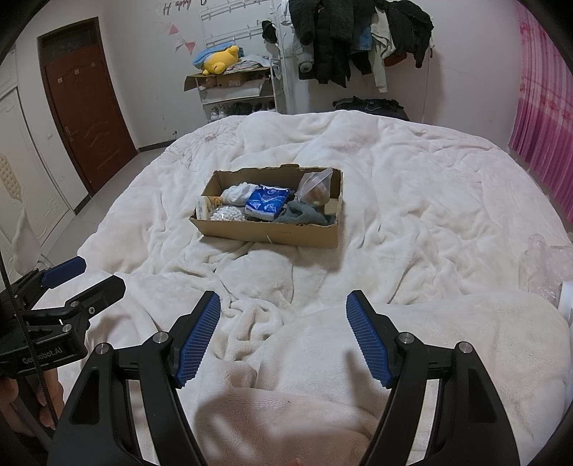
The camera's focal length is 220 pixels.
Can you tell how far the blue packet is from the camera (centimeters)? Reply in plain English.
It's about 32.7 centimeters away.
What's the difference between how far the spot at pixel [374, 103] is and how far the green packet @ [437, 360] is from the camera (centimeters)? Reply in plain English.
I can't see the green packet here.
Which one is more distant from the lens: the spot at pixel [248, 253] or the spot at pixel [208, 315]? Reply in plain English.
The spot at pixel [248, 253] is further away.
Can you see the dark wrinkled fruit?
nope
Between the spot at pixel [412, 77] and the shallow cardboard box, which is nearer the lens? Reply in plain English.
The closer one is the shallow cardboard box.
